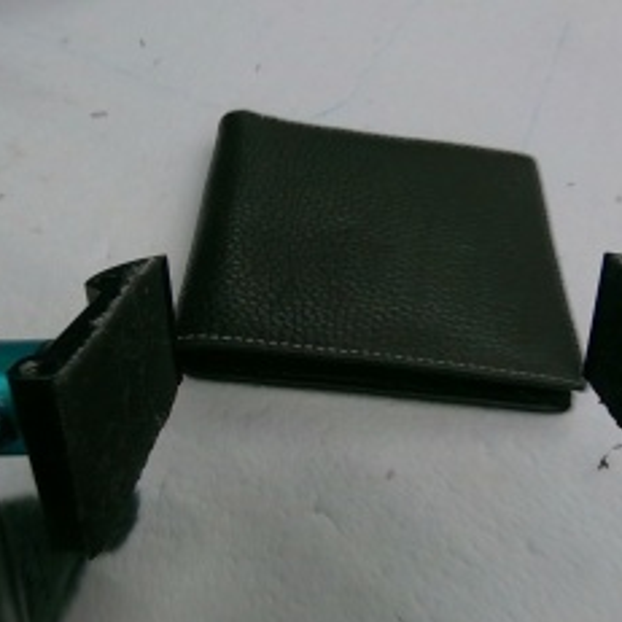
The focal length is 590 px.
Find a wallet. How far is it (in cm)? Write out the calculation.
Pixel: (372, 284)
Edges: (194, 241), (560, 281)
Span in pixels = √((560 − 194)² + (281 − 241)²) = 368 px
True span ≈ 10.9 cm
Distance = focal length × true span / span in pixels = 590 × 10.9 / 368 = 17.5 cm
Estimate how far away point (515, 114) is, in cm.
23.8
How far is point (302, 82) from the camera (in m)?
0.233
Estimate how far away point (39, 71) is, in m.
0.218
